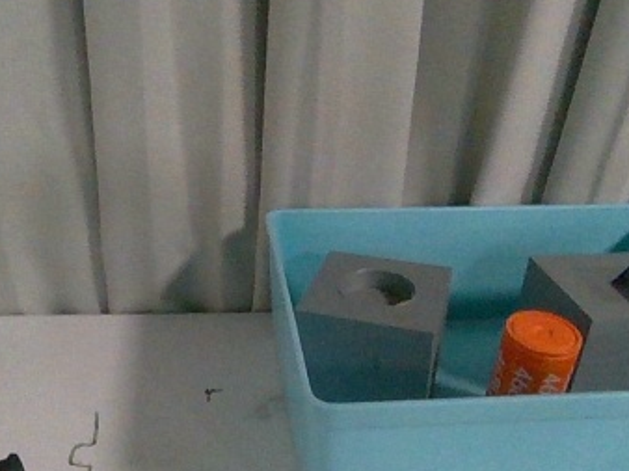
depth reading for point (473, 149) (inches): 23.3
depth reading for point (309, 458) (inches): 15.1
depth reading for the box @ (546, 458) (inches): 15.5
